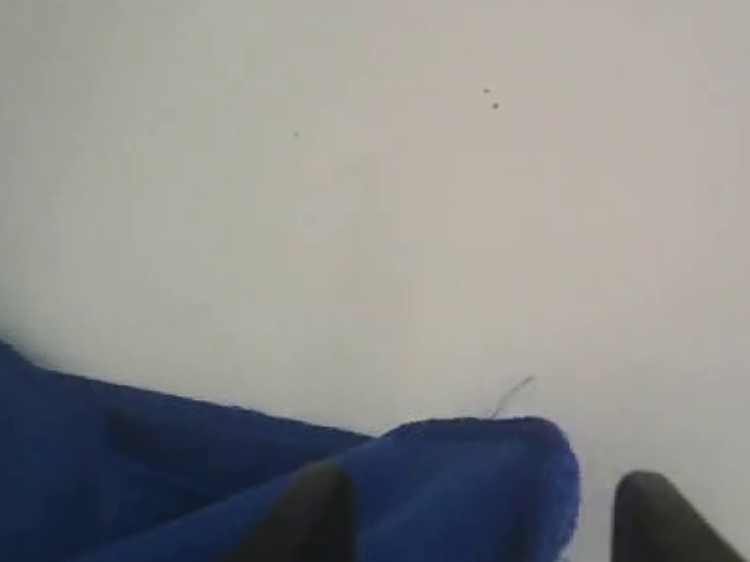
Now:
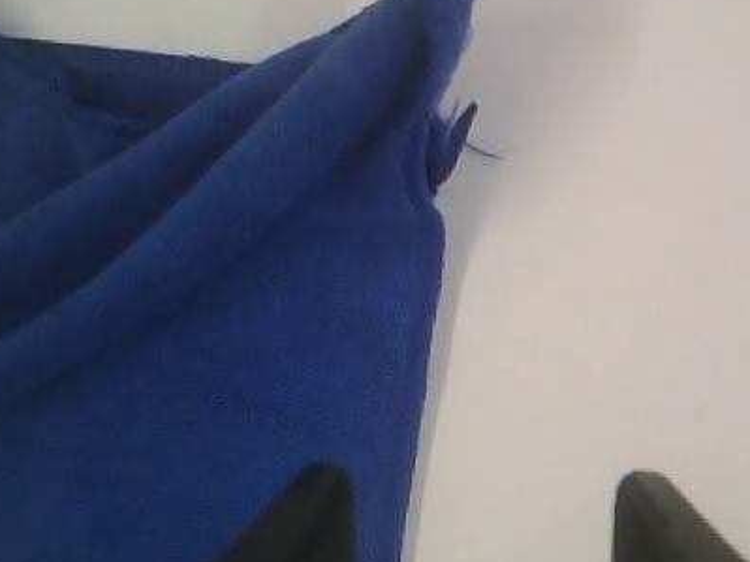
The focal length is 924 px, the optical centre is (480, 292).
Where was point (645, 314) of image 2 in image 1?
out of view
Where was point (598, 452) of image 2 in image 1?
out of view
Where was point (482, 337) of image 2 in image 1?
out of view
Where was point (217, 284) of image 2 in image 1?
out of view
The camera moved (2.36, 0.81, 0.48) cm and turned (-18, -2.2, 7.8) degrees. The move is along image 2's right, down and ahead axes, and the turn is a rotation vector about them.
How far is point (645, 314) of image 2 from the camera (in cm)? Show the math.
Match in image 1: out of view, so can't triangulate
Estimated depth ~ 22.8 cm
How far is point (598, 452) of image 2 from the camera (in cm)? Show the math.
Match in image 1: out of view, so can't triangulate
Estimated depth ~ 22.7 cm
